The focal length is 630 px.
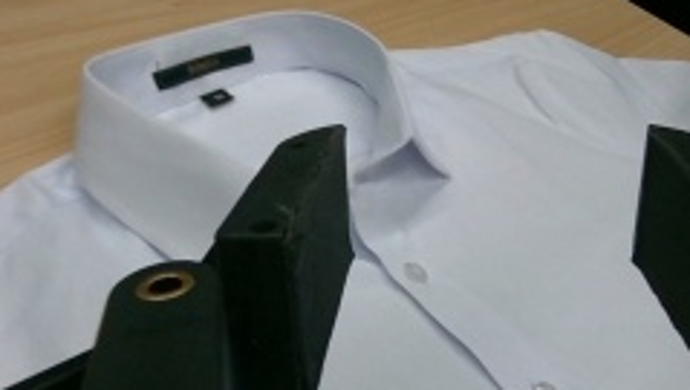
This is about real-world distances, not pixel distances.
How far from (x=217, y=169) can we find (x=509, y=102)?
8.00 inches

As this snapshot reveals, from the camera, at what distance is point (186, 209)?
260 millimetres

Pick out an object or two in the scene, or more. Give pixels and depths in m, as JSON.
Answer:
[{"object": "collar", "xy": [223, 88], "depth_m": 0.347}]

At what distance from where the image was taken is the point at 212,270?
0.264 feet

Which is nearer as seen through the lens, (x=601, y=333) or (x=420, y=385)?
(x=420, y=385)

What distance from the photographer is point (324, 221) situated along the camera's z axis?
0.096m

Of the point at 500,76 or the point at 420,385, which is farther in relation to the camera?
the point at 500,76

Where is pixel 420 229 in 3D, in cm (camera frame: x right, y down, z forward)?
(3.6, 1.6, 29.5)

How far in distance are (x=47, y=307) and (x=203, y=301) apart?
0.621 ft

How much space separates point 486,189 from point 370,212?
2.78 inches

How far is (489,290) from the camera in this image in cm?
27.5

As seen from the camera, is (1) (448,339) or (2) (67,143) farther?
(2) (67,143)

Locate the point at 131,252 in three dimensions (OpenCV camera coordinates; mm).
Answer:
(-82, 22, 260)

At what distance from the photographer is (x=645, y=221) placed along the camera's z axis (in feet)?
0.311

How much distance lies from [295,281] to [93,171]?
216 mm

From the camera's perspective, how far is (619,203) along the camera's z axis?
33.0 cm

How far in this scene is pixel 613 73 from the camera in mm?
431

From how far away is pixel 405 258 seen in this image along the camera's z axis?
0.916 ft
